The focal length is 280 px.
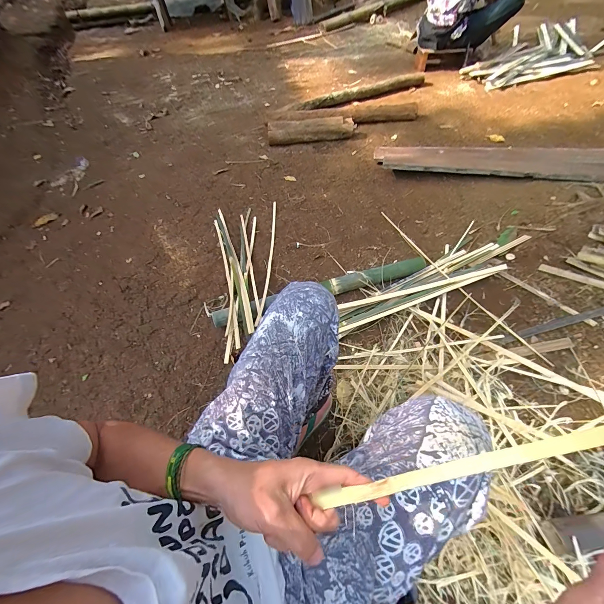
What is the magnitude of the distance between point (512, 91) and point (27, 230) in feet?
9.538

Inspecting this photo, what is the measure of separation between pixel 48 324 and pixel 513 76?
2927 mm

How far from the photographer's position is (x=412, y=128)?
63.66 inches

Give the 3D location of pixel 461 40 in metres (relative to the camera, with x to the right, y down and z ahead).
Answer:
(1.066, -1.741, 1.887)

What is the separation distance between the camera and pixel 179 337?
0.977 meters

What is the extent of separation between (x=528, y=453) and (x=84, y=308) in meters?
1.365

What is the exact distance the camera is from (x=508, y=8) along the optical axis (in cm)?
176.8

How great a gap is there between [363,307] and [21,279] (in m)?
1.500

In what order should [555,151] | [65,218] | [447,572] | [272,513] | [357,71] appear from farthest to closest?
[357,71] → [65,218] → [555,151] → [447,572] → [272,513]

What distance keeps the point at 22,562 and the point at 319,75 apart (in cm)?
281.1

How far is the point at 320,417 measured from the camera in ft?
2.464

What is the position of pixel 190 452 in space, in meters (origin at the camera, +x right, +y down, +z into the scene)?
(-0.125, 0.169, 0.318)

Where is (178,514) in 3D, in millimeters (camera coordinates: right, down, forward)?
(-123, 211, 281)

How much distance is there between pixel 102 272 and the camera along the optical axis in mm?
1222

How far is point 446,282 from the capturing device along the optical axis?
938mm

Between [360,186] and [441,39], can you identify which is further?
[441,39]

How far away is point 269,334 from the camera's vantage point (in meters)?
0.466

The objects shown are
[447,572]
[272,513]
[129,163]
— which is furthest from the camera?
[129,163]

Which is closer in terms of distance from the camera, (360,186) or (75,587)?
(75,587)

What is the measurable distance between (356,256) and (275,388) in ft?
2.529

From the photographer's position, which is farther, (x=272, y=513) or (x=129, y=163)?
(x=129, y=163)

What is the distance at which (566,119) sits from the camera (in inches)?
61.75

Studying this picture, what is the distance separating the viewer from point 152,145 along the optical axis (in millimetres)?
1927
